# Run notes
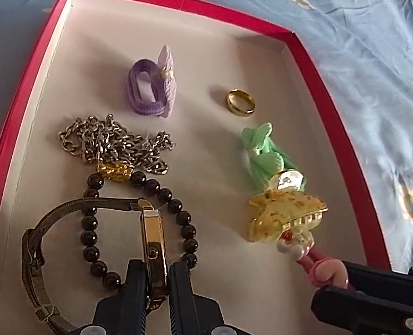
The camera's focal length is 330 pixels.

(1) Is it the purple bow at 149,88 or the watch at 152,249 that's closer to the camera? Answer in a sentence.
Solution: The watch is nearer.
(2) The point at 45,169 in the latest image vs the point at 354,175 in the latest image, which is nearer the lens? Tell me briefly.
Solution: The point at 45,169 in the latest image.
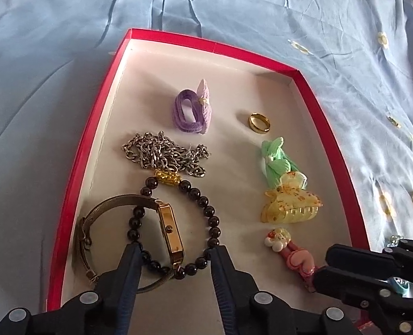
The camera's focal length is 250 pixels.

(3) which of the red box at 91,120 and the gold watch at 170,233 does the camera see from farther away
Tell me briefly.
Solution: The red box, by depth.
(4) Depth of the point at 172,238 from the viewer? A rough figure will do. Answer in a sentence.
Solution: I'd say 5 inches.
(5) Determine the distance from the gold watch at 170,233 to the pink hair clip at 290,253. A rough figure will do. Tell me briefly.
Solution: Around 4 inches, point to point.
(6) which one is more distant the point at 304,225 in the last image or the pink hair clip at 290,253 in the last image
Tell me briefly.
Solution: Looks like the point at 304,225 in the last image.
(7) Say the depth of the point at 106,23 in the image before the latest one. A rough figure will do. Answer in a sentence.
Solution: That's 9 inches.
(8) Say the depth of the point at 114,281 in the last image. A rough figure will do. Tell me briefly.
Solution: Looks like 3 inches.
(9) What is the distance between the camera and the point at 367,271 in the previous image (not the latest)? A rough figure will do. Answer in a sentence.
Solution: I'd say 6 inches.
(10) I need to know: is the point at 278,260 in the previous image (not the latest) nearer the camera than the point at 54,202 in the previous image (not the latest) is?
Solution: No
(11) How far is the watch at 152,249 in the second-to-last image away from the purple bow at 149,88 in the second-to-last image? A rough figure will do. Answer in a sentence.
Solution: My estimate is 5 inches.
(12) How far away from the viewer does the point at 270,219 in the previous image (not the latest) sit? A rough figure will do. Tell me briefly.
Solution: Estimated at 6 inches.
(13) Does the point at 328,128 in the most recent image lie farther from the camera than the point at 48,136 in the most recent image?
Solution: Yes
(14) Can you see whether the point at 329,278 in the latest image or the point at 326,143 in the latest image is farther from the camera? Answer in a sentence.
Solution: The point at 326,143 in the latest image, it's more distant.
